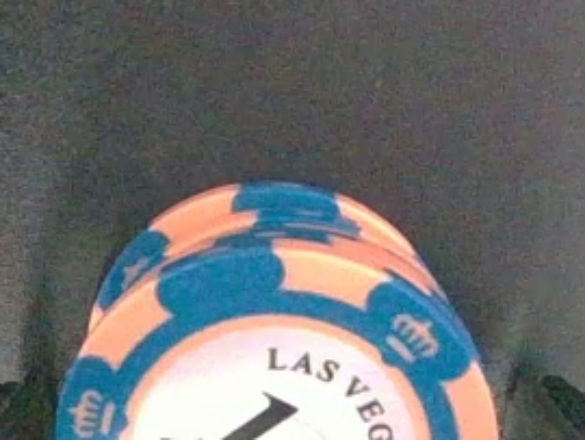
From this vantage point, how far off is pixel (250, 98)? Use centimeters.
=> approx. 8.8 centimeters
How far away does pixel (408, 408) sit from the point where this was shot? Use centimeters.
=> approx. 7.6 centimeters
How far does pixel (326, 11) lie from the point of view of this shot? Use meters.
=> approx. 0.085 meters
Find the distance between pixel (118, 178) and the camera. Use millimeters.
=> approx. 90 millimeters
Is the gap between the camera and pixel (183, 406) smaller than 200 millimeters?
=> yes
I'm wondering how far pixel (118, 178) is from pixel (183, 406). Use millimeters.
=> approx. 27 millimeters
